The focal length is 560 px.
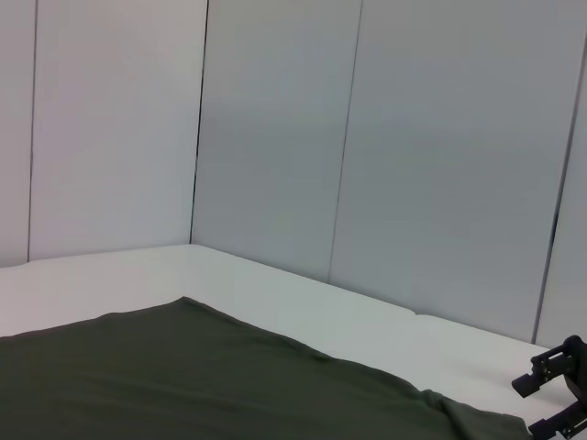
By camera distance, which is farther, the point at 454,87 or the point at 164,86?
the point at 164,86

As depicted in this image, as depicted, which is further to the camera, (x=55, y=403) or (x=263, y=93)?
(x=263, y=93)

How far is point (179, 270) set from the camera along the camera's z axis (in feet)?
3.374

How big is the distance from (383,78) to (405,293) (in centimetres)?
37.5

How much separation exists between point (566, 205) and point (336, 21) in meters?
0.504

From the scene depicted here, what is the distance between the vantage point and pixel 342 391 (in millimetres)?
610

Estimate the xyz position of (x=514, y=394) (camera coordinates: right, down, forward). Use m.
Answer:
(0.264, 0.200, 0.658)

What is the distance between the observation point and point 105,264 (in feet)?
3.322

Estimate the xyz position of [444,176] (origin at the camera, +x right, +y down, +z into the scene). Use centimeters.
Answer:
(25.5, -7.7, 91.3)

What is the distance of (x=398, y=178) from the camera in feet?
3.155

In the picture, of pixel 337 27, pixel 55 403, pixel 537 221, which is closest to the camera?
pixel 55 403

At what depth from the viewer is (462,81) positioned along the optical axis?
0.886 m

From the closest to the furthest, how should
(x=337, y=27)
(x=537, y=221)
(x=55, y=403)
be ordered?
(x=55, y=403)
(x=537, y=221)
(x=337, y=27)

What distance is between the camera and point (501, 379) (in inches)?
27.50

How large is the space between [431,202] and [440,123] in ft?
0.423

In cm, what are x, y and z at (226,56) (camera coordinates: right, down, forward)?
(-12.7, -34.7, 116.1)

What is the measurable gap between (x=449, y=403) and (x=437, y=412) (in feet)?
0.086

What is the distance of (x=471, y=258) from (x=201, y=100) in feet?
2.153

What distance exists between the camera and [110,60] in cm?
102.6

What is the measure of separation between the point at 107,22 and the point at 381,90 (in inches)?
19.72

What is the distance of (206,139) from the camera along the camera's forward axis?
1.211 m

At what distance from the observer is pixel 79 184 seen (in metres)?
1.022

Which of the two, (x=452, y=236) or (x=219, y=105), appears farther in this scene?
(x=219, y=105)
